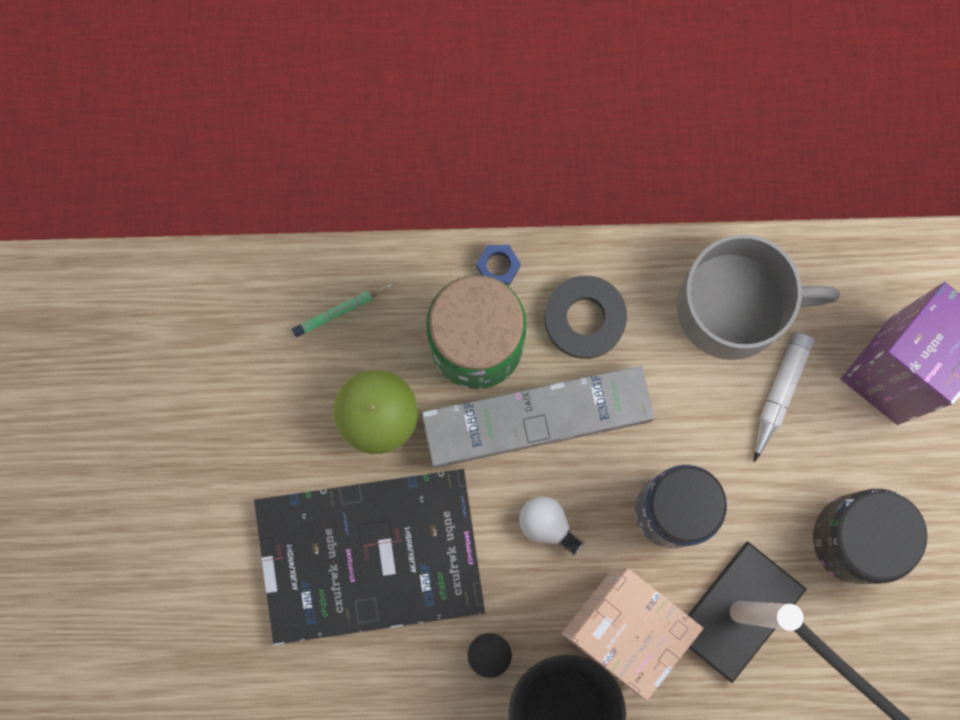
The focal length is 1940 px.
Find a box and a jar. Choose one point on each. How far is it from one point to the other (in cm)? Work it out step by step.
Box: at (632, 631), depth ≈ 141.9 cm
Jar: at (681, 507), depth ≈ 148.0 cm
Gap across the image ≈ 9.6 cm
Depth gap = 148.0 - 141.9 = 6.1 cm
Distance = √(gap across the image² + depth gap²) = √(9.6² + 6.1²) = 11.4 cm
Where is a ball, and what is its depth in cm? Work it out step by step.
Pixel: (489, 655)
Opposite edges: (467, 655), (511, 655)
Apparent size = 511 - 467 = 44 px
Actual size ≈ 3.6 cm
Distance from the camera = focal length · actual size / apparent size = 1940 · 3.6 / 44 = 158.7 cm
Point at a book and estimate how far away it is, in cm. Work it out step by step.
Pixel: (369, 556)
Opposite edges: (264, 572), (474, 541)
Apparent size = √((474 - 264)² + (572 - 541)²) = 212 px
Actual size ≈ 17.4 cm
Distance from the camera = focal length · actual size / apparent size = 1940 · 17.4 / 212 = 159.2 cm
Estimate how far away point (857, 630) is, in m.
1.60
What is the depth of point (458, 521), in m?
1.60
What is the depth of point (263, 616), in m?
1.60
